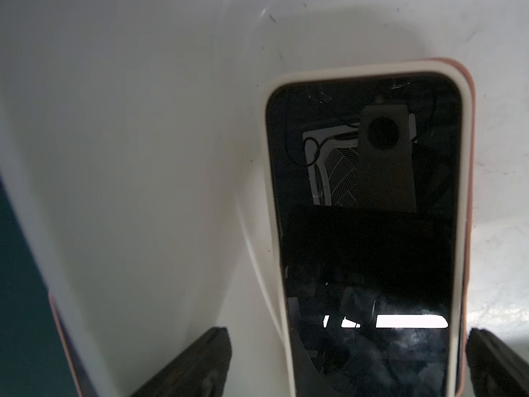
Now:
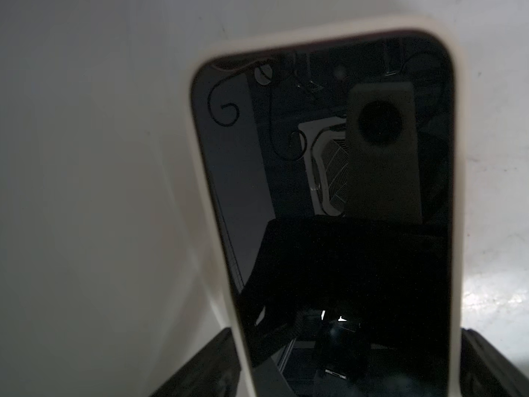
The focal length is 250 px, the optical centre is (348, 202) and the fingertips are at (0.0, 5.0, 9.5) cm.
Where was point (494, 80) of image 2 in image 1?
[496, 101]
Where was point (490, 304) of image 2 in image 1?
[493, 287]
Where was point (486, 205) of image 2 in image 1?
[490, 202]
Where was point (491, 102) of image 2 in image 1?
[494, 118]
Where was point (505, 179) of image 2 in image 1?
[505, 180]
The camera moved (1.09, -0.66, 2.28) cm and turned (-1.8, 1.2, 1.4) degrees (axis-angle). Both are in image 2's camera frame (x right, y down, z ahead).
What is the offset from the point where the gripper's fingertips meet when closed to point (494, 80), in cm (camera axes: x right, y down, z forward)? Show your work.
Match in image 1: (496, 101)
Lens distortion: small
Corrected for the turn = (496, 101) rotated by (1.8, -1.2, -1.4) degrees = (488, 89)
Disparity in y = 89 − 80 = 9 px, too small to triangulate
Estimated depth ≈ 8.7 cm
Right of the camera ≈ 5.1 cm
Down from the camera ≈ -4.0 cm
Offset = (right, down, depth) − fingertips = (5.1, -4.0, 8.7) − (0.0, 5.0, 9.5) = (5.1, -9.0, -0.8) cm
If I closed now, would that point be between the fingertips? no
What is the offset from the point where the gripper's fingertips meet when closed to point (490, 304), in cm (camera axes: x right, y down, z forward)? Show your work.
Match in image 1: (493, 287)
Lens distortion: small
Corrected for the turn = (493, 287) rotated by (1.8, -1.2, -1.4) degrees = (487, 274)
Disparity in y = 274 − 304 = -30 px
Pixels from centre = 274 − 202 = 72 px
Depth = (focal length × move down − pixels from centre × move ahead) ÷ disparity = (250 × (-0.66) − 72 × 2.28) ÷ (-30) = (-165 − 164.16) ÷ (-30) = -329.16 ÷ (-30) = 11.0 cm
Right of the camera ≈ 6.2 cm
Down from the camera ≈ 4.2 cm
Offset = (right, down, depth) − fingertips = (6.2, 4.2, 11.0) − (0.0, 5.0, 9.5) = (6.2, -0.8, 1.5) cm
If I closed now, would that point be between the fingertips? no
